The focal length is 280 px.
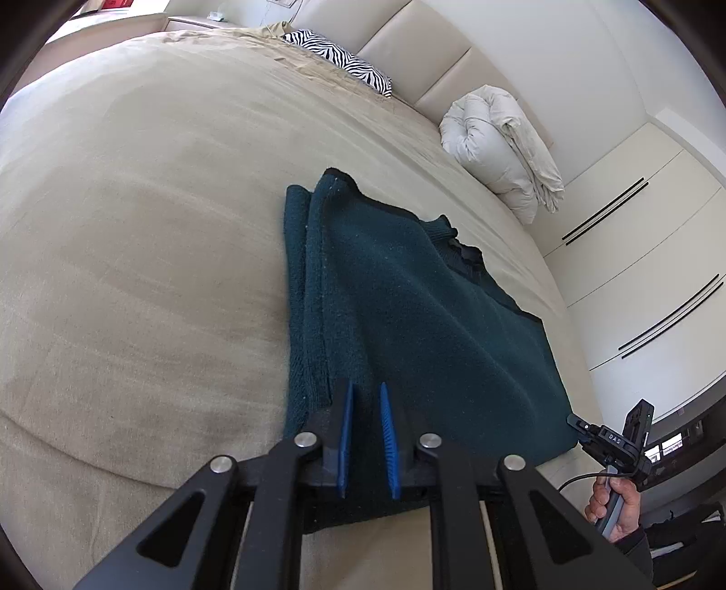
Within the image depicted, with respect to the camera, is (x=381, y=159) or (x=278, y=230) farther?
(x=381, y=159)

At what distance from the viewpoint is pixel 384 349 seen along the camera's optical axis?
16.5 centimetres

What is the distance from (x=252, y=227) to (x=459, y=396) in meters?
0.186

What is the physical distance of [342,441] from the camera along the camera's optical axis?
0.252ft

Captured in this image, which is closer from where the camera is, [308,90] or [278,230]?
[278,230]

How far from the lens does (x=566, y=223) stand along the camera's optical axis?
1829 mm

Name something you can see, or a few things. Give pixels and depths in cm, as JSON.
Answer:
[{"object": "beige bed", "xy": [136, 272], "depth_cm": 9.9}, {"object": "folded teal sweater", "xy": [408, 327], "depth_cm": 18.5}]

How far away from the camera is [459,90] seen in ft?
3.899

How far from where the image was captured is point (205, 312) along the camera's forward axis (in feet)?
0.386

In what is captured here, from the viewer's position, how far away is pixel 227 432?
99 millimetres

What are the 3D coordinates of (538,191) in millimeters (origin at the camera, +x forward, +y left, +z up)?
(1111, -887, 610)

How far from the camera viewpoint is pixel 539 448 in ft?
0.826

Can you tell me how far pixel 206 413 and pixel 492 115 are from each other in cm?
140.0

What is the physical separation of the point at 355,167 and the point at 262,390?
0.296m

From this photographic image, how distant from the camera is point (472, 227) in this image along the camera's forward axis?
21.25 inches

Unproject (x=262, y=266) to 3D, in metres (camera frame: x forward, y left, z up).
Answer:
(0.155, 0.060, 0.027)

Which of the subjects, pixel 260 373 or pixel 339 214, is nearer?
pixel 260 373

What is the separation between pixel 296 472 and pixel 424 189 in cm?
49.0
